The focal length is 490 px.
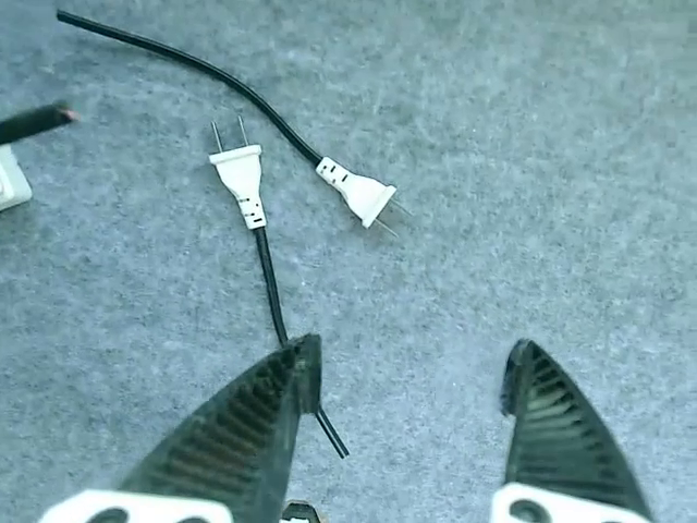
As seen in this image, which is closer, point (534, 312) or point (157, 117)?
point (157, 117)

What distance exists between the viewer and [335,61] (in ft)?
0.77

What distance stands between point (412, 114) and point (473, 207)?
0.06 metres

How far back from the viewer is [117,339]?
25.0 cm

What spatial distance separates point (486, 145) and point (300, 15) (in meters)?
0.11

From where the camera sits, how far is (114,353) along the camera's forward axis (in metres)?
0.25

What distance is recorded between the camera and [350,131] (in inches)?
9.43

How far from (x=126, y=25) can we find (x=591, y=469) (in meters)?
0.25

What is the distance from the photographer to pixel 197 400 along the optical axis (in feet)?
0.85

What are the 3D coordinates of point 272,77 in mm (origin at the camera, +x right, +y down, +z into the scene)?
(-42, -87, 233)

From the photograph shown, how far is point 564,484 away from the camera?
80 mm

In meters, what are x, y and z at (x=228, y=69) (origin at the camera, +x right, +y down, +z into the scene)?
(-0.062, -0.090, 0.230)

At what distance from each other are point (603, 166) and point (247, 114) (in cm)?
18.0

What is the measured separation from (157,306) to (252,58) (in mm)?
130

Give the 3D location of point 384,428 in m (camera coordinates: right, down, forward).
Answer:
(0.013, 0.091, 0.269)

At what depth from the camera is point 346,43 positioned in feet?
0.76

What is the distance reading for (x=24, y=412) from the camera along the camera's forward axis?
25.3cm

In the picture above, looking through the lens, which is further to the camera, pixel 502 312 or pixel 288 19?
pixel 502 312

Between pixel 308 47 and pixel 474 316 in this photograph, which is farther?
pixel 474 316

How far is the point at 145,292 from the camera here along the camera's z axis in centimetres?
24.6

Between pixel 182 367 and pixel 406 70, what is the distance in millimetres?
187
